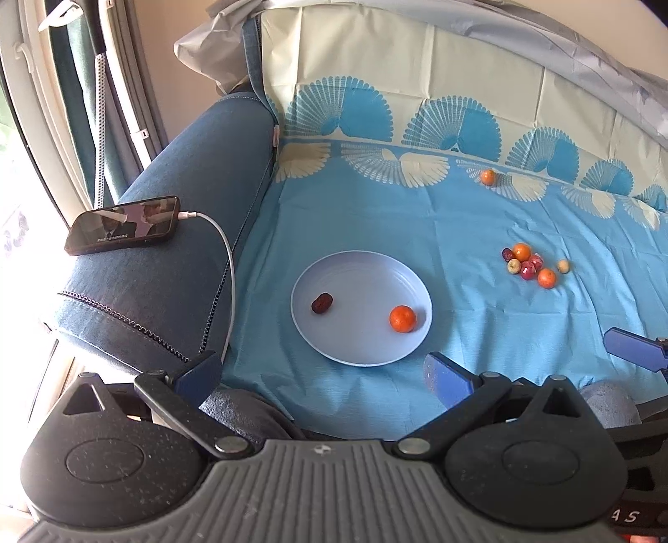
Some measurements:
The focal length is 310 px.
Along the camera's viewing axis, the pale blue plate near (334, 346) is 402 millimeters out.
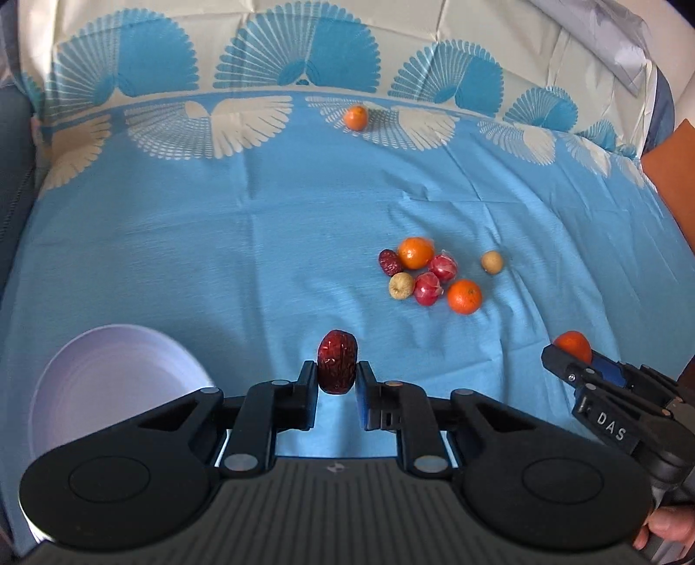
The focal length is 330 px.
Along the camera's viewing axis, the blue tablecloth near (217, 261) is 315 millimeters out.
